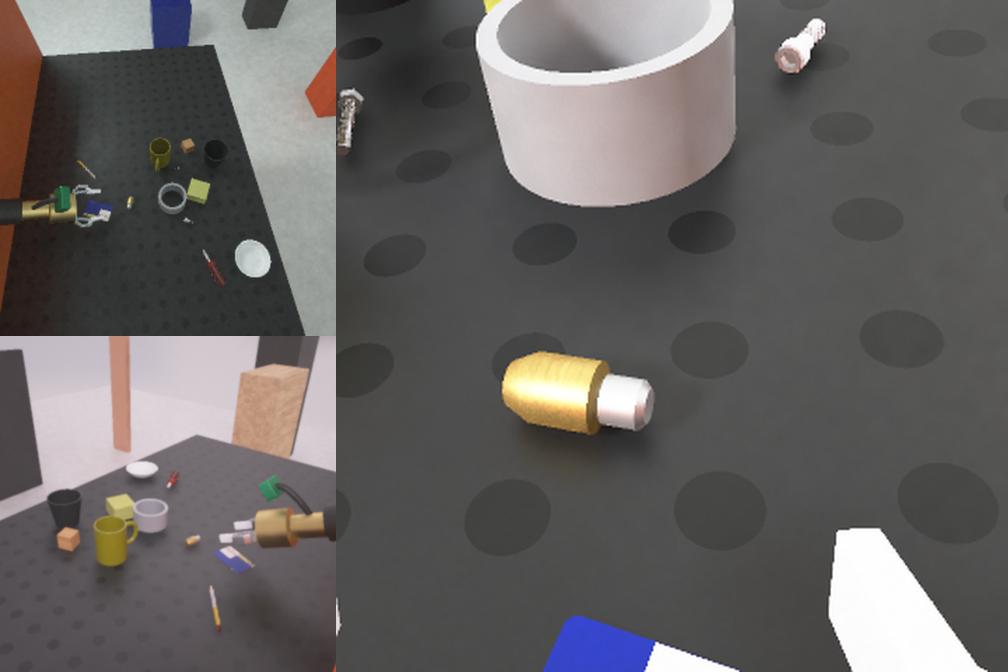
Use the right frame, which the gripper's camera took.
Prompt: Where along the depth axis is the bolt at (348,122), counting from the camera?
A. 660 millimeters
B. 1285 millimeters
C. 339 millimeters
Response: C

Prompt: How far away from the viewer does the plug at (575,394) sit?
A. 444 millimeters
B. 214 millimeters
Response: B

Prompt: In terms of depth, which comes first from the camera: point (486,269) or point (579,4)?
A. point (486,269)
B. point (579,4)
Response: A

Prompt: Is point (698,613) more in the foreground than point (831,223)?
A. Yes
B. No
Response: A

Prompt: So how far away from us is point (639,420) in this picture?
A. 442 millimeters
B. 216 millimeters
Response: B

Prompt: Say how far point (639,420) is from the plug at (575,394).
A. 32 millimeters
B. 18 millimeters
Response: B

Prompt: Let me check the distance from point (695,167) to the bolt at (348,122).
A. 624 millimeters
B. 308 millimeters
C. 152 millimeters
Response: C

